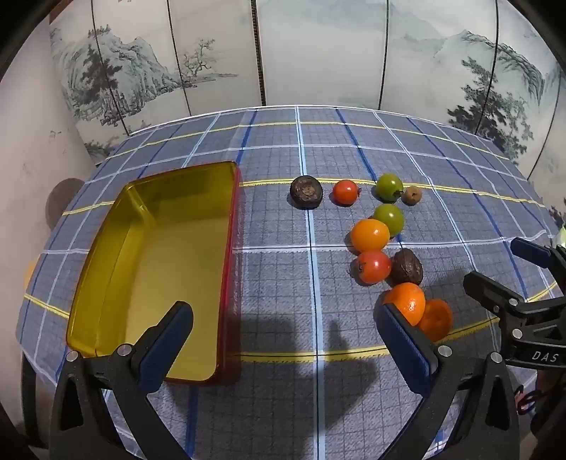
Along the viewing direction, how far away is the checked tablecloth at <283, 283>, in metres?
0.202 m.
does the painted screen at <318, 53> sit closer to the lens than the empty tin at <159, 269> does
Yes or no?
No.
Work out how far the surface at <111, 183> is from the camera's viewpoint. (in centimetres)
34.9 cm.
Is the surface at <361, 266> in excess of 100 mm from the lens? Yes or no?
Yes.
